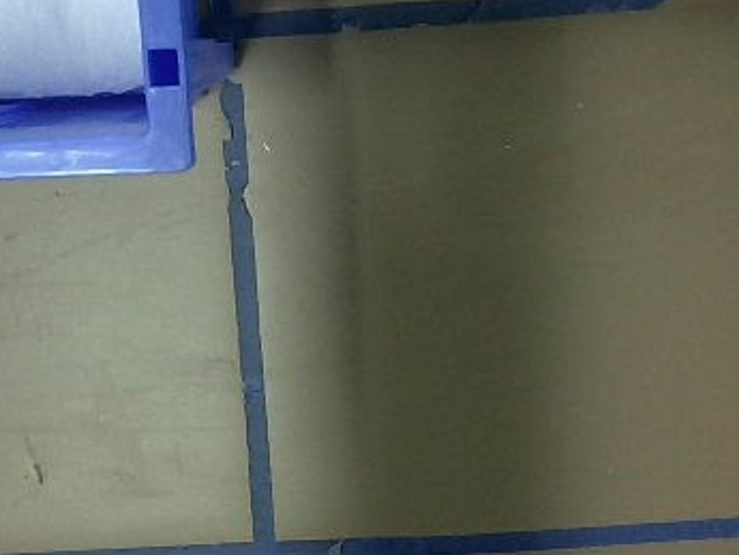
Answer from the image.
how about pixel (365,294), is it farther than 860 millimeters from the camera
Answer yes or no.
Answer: No
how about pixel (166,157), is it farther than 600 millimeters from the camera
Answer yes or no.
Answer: No
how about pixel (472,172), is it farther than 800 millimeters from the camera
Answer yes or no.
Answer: No
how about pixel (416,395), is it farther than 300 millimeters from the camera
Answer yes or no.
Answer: Yes
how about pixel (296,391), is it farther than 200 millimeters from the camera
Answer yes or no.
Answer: Yes
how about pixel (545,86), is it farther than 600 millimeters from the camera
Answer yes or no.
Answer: No
